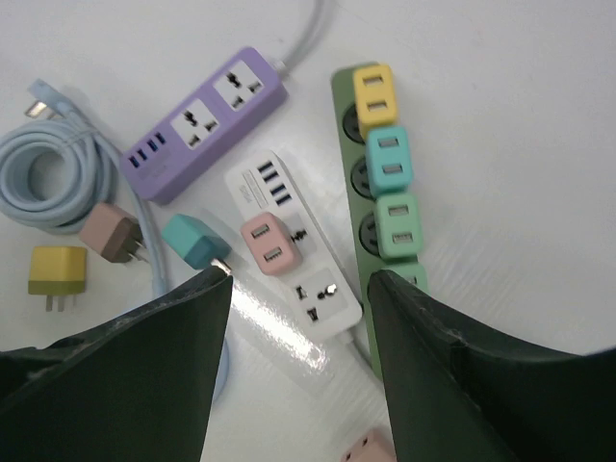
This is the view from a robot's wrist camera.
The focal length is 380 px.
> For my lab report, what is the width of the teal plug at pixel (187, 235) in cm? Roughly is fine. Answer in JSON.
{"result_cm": 5}
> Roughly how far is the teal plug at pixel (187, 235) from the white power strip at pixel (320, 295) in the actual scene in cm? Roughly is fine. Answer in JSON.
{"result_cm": 12}
